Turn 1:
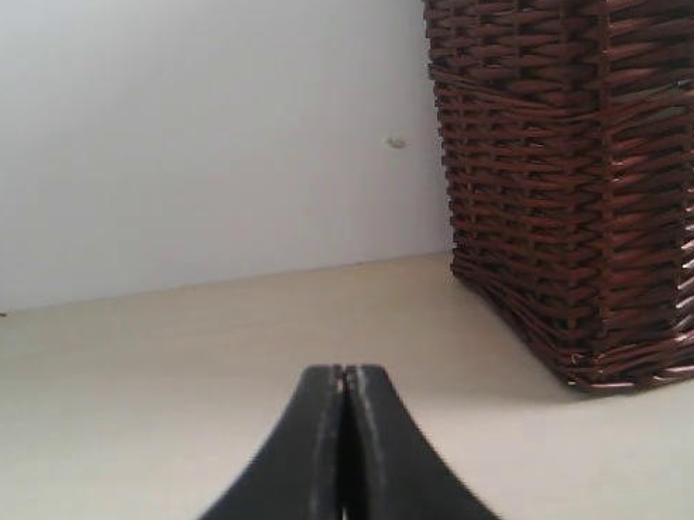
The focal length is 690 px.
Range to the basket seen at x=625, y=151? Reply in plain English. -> 0.402 metres, roughly.
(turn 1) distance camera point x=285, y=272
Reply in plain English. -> 0.714 metres from the camera.
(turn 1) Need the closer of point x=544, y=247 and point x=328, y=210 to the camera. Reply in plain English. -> Should be point x=544, y=247.
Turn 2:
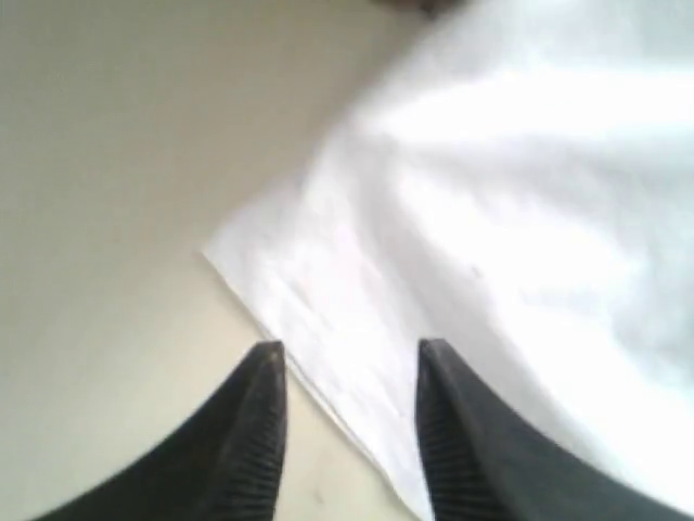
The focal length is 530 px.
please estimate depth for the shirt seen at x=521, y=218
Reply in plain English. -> Looks like 0.180 metres.
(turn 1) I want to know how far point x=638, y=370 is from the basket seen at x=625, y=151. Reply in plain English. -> approx 0.159 metres
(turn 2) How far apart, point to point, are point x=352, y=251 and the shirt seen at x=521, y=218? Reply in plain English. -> About 0.064 metres.
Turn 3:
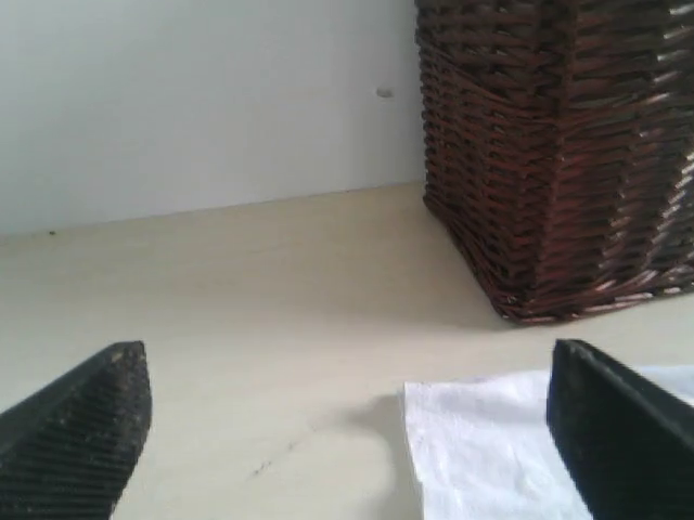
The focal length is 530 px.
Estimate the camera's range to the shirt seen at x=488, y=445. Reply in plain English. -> I'd say 0.372 metres.
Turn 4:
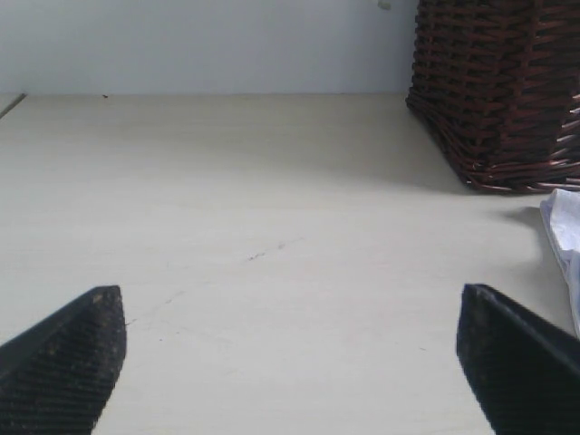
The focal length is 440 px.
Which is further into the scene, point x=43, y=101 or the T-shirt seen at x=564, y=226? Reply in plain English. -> That's point x=43, y=101.
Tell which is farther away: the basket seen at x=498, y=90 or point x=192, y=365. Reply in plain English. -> The basket seen at x=498, y=90 lies farther out.
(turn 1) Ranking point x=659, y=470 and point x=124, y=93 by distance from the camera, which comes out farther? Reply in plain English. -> Point x=124, y=93 is farther.
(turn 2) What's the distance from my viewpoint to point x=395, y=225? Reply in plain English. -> Its depth is about 0.200 metres.
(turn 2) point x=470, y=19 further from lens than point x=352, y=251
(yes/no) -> No
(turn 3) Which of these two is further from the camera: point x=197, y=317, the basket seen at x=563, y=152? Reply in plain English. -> That's point x=197, y=317.
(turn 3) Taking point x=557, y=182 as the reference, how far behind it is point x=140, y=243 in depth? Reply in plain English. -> Just about 0.230 metres.
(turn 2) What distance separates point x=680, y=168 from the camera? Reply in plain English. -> The camera is 0.158 metres from point x=680, y=168.
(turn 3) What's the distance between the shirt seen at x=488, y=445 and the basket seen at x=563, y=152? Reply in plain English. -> Roughly 0.206 metres in a straight line.
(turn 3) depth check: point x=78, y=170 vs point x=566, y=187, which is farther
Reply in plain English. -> Point x=78, y=170 is more distant.
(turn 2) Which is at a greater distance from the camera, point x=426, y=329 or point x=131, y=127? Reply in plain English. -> Point x=131, y=127 is the more distant one.
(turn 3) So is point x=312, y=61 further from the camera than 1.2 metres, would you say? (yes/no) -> No
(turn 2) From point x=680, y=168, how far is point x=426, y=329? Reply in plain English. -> That's roughly 0.097 metres.
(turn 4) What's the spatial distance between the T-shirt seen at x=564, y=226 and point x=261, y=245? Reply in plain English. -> Around 0.276 metres, point to point.
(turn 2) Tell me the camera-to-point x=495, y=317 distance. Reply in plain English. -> About 0.188 metres from the camera.
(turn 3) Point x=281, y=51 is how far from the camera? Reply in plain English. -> 0.552 metres from the camera.
